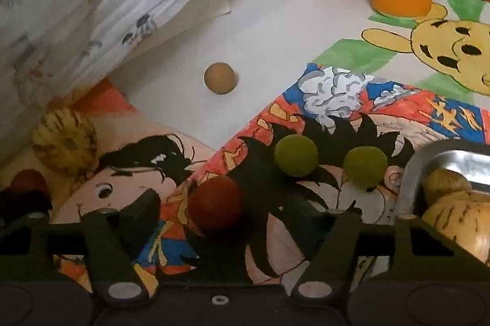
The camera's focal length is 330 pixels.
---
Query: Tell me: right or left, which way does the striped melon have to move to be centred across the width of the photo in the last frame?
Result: Left.
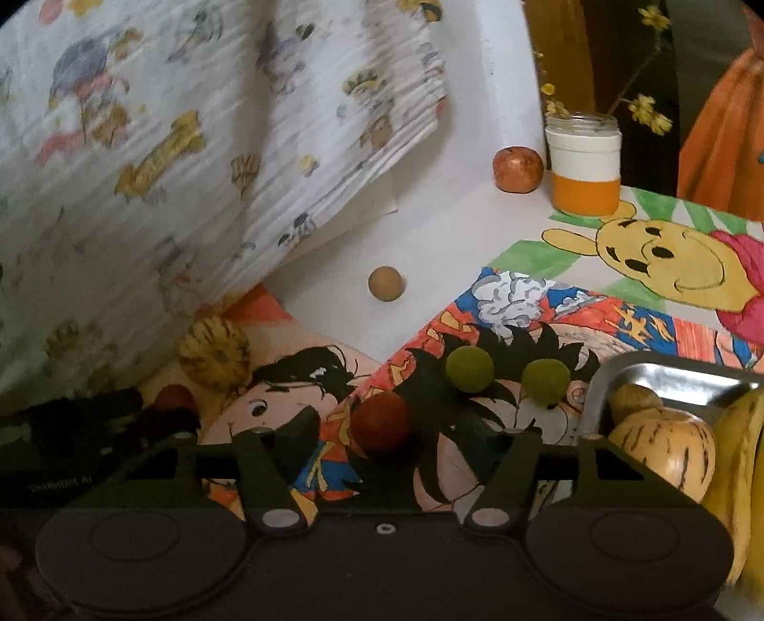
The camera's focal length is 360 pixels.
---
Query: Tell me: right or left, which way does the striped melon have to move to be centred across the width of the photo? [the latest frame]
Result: Left.
